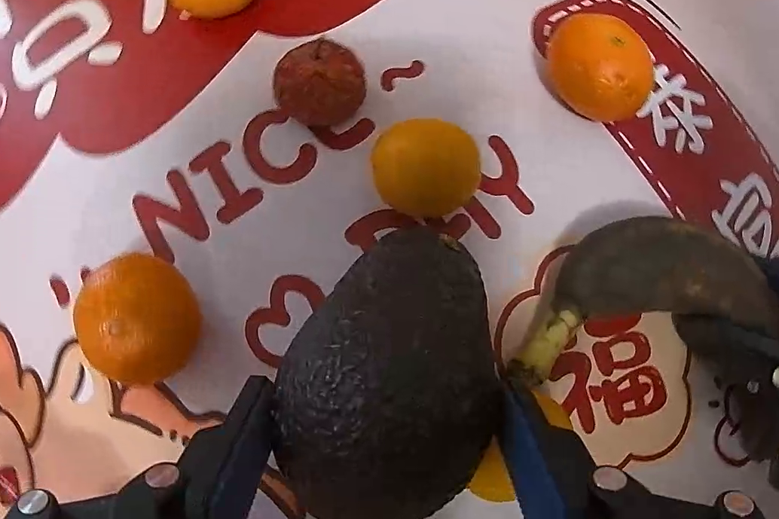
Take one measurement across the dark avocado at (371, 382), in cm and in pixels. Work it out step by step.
Real span ~ 5.1 cm
Edge pixels: (276, 398), (493, 363)
Span in pixels = sqrt((493 - 276)**2 + (398 - 363)**2) = 220 px
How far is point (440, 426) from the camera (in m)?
0.093
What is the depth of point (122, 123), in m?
0.163
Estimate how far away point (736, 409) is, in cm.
15.2
